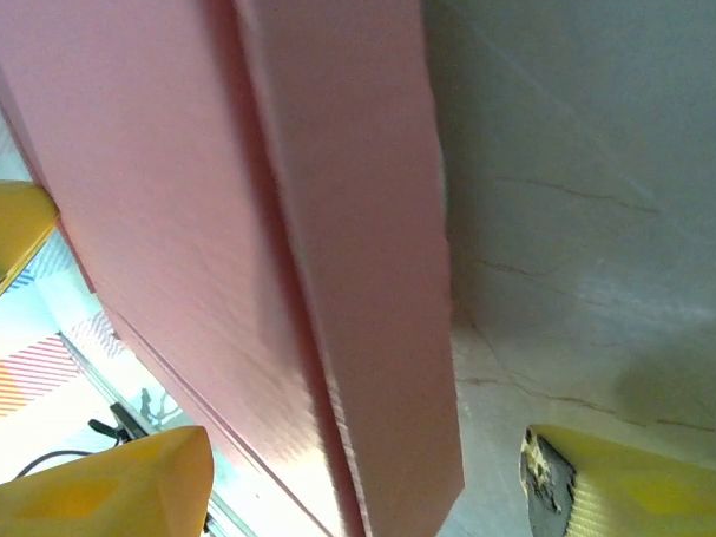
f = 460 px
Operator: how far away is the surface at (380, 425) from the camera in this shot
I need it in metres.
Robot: Maybe 0.075 meters.
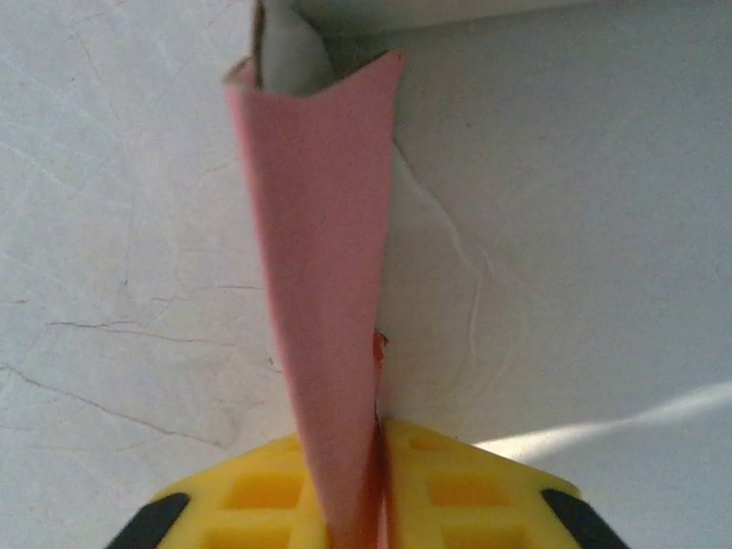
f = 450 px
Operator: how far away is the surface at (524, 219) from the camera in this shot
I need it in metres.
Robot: Maybe 0.121 meters.
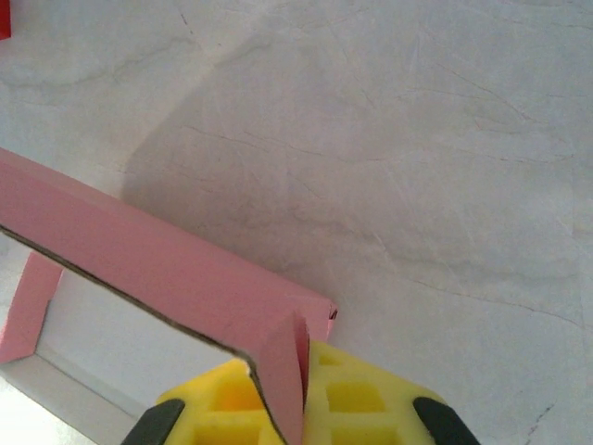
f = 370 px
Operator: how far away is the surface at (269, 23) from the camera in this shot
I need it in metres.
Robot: Maybe 0.230 meters.
